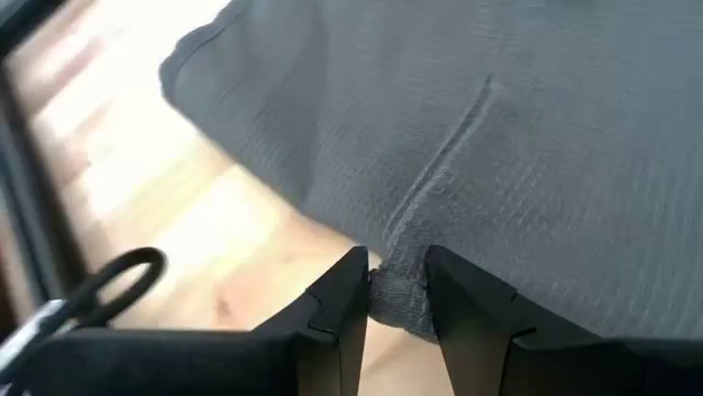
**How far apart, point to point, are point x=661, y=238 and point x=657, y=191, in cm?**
I'd say 1.9 centimetres.

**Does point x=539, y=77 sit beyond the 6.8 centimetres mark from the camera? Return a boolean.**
true

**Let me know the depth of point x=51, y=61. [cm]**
Approximately 29.6 centimetres.

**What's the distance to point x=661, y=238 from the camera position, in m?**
I'd say 0.135 metres.

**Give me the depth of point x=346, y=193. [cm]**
I'd say 17.3 centimetres.

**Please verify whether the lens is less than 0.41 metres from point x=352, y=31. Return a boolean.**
true

